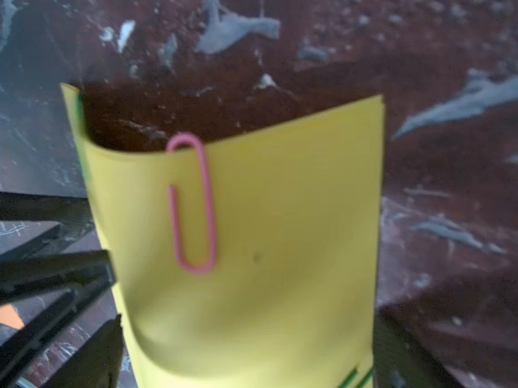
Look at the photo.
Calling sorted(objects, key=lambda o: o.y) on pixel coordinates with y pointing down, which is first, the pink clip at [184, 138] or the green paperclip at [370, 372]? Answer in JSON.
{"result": "the pink clip"}
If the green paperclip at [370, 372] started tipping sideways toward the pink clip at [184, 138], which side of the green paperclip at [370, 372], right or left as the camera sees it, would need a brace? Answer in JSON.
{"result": "left"}
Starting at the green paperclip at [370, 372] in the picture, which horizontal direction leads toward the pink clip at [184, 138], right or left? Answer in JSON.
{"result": "left"}
